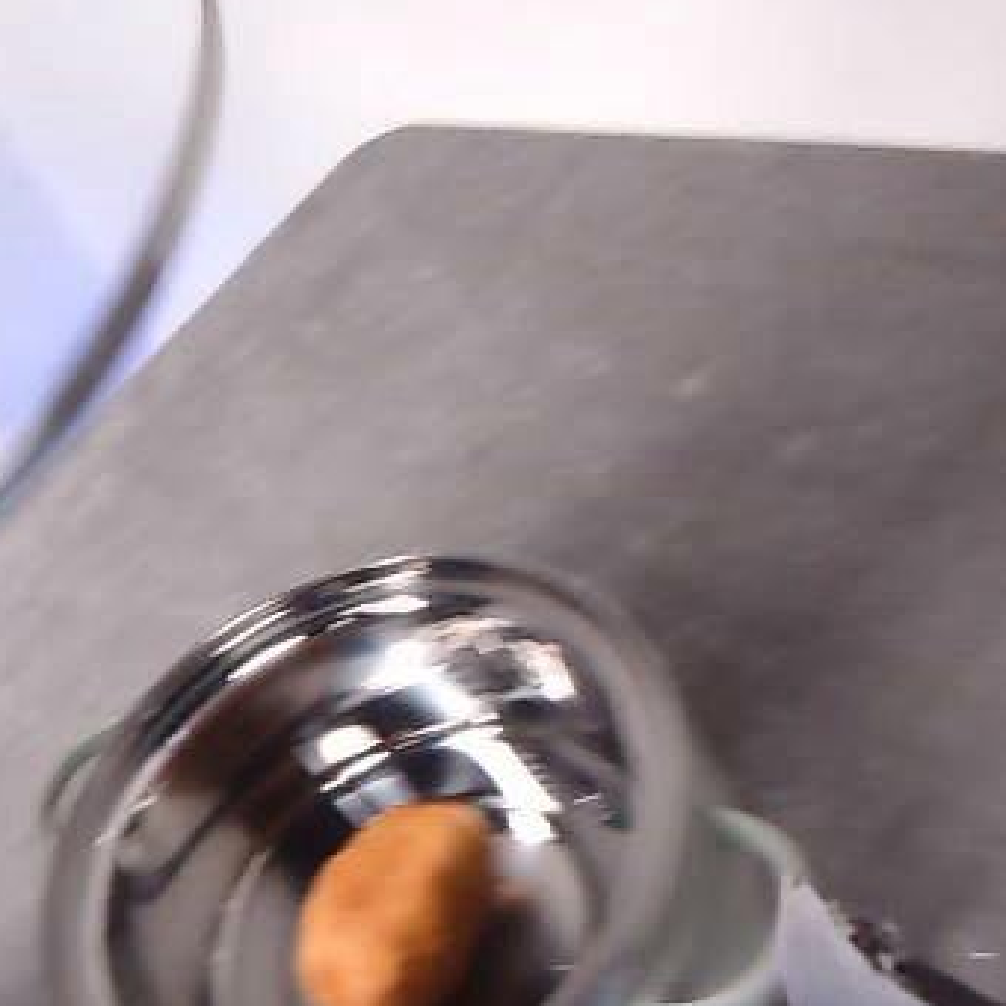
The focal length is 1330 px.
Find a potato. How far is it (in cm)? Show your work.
Pixel: (395, 909)
Endpoints: (315, 881), (474, 945)
Size in the image = √((474 - 315)² + (945 - 881)²) = 171 px
Actual size ≈ 6.1 cm
Distance = focal length · actual size / size in the image = 1330 · 6.1 / 171 = 47.4 cm
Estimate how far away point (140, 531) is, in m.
0.853
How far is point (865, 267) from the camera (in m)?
0.706
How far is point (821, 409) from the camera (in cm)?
65.9
